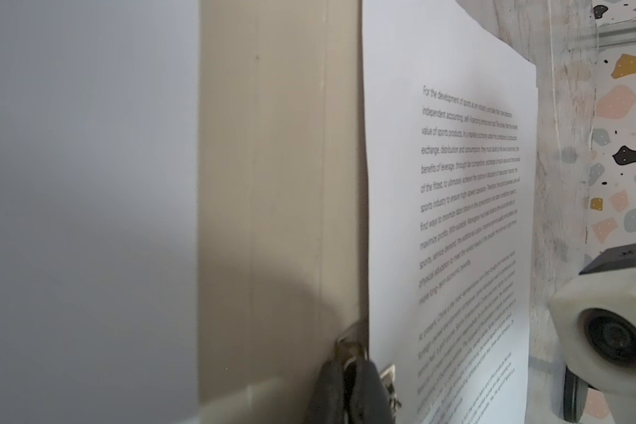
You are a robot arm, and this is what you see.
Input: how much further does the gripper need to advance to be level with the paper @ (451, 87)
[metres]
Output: 0.088
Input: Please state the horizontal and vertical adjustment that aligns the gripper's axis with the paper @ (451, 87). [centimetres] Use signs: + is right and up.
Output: +4.3, +5.0
